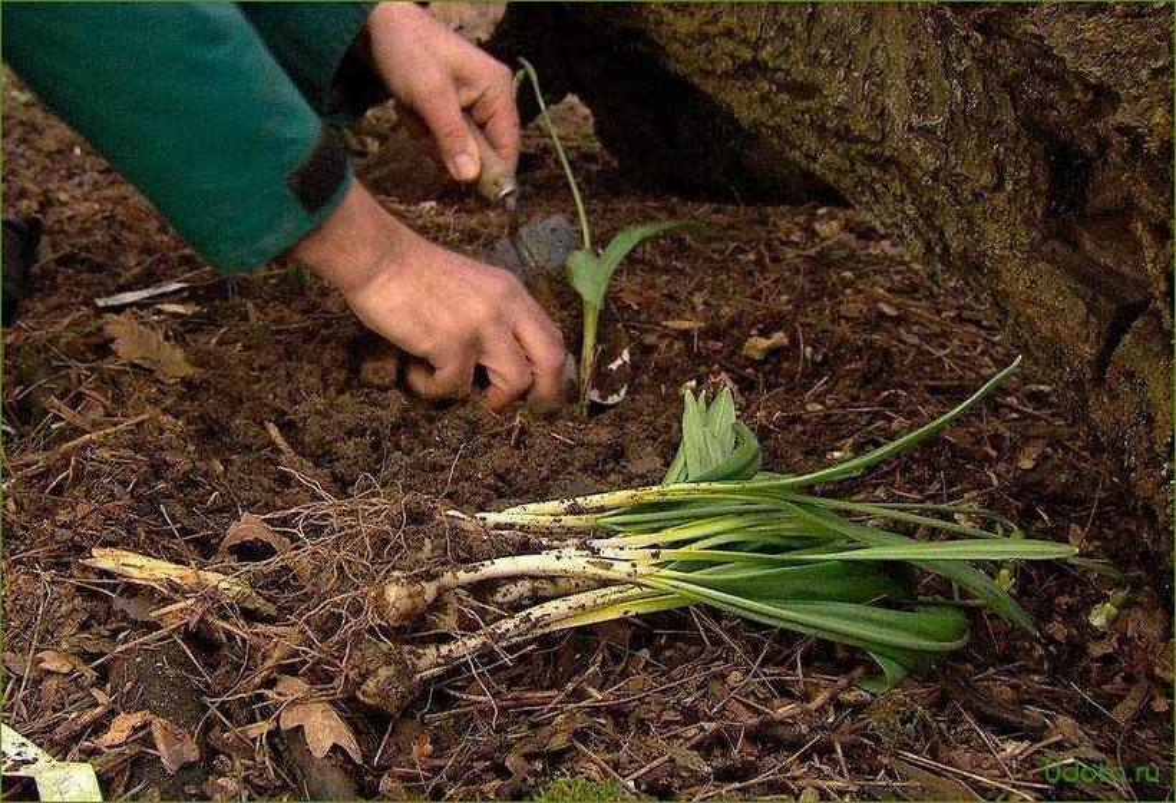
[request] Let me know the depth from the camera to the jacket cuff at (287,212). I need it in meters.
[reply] It's 0.885 m away.
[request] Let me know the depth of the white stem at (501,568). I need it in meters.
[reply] It's 0.835 m away.
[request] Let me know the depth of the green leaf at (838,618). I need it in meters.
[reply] It's 0.799 m away.
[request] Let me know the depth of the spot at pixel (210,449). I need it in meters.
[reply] It's 0.954 m away.
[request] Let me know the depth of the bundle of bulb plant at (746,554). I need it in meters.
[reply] It's 0.833 m away.
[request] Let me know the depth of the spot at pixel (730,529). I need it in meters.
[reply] It's 0.856 m away.
